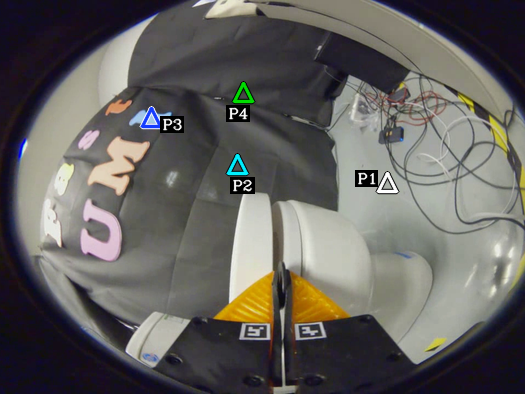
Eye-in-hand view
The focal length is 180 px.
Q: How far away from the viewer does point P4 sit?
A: about 101.4 cm
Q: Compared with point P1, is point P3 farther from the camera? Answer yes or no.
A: yes
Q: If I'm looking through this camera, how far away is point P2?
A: about 89.6 cm
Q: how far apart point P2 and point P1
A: about 69.3 cm
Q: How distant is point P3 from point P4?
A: about 63.1 cm
